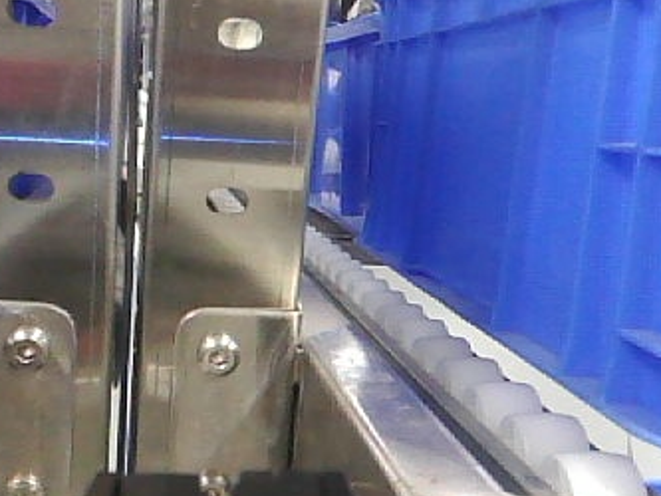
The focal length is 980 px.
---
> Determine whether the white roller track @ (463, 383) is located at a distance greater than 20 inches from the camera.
No
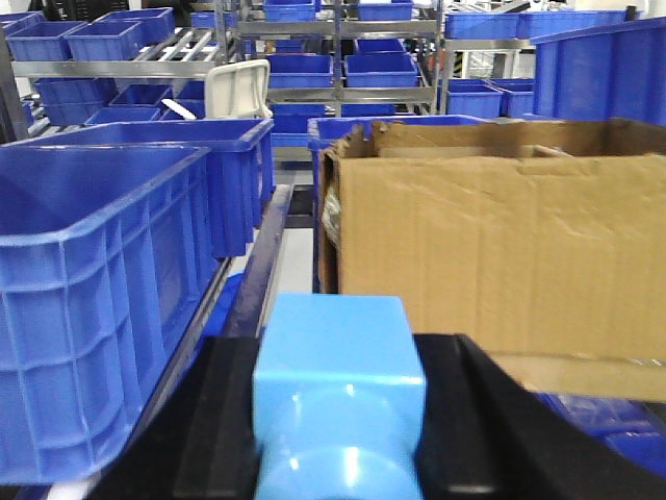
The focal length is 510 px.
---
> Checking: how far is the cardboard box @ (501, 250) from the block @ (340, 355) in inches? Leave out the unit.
12.7
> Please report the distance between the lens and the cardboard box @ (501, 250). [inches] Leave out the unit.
15.4
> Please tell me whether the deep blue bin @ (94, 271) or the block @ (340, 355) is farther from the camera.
deep blue bin
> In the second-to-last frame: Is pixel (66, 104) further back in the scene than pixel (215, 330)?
No
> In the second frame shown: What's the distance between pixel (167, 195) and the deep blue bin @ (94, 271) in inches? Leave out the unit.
6.4
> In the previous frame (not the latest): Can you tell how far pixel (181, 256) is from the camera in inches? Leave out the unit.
10.9
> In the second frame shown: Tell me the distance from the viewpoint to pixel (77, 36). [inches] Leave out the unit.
98.9
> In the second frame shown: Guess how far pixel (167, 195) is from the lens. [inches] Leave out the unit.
18.3
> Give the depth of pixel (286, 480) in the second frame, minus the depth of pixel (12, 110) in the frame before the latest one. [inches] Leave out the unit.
-6.6
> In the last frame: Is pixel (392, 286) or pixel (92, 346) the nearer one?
pixel (92, 346)
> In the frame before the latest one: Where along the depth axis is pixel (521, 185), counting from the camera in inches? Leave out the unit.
15.2
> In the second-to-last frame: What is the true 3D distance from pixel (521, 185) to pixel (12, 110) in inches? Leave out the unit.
8.2
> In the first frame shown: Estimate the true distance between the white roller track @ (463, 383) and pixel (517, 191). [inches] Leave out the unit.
3.4
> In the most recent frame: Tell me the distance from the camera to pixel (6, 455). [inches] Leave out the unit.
12.7
